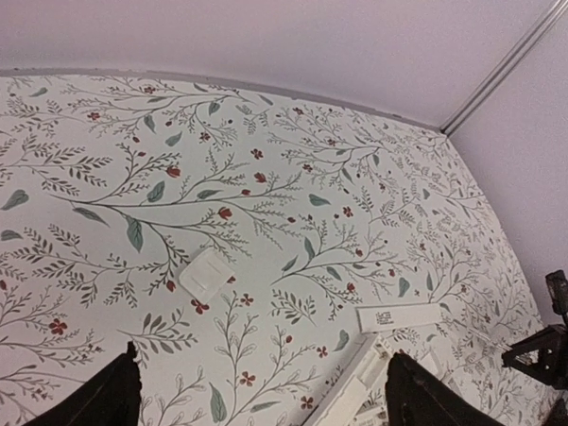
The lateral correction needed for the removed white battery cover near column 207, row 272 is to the left.
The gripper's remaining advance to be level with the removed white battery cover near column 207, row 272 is 18 centimetres.
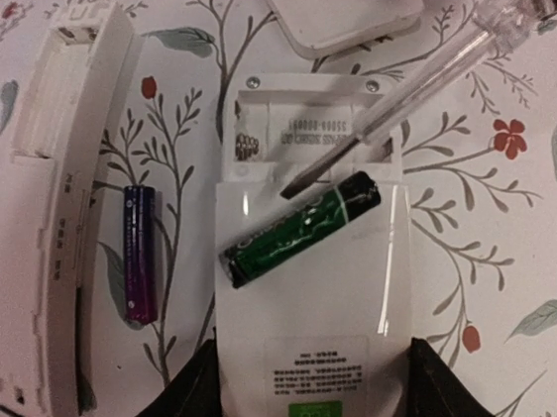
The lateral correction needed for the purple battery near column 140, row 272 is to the left.
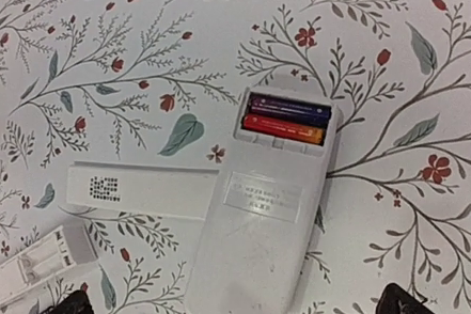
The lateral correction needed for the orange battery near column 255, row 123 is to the right.
